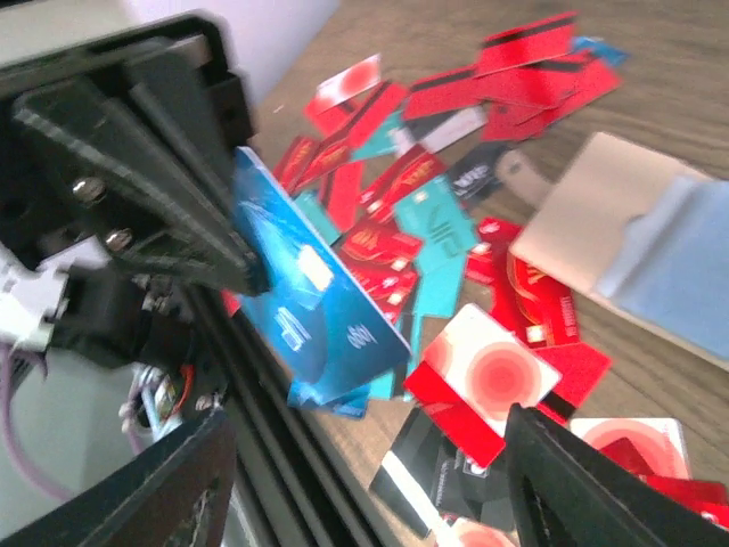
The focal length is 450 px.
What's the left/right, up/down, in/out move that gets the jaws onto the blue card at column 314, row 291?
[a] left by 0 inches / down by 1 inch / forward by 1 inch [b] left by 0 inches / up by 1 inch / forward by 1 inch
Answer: b
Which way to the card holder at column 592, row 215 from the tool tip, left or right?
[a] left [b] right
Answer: b
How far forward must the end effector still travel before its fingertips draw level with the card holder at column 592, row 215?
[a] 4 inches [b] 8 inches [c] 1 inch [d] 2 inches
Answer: b
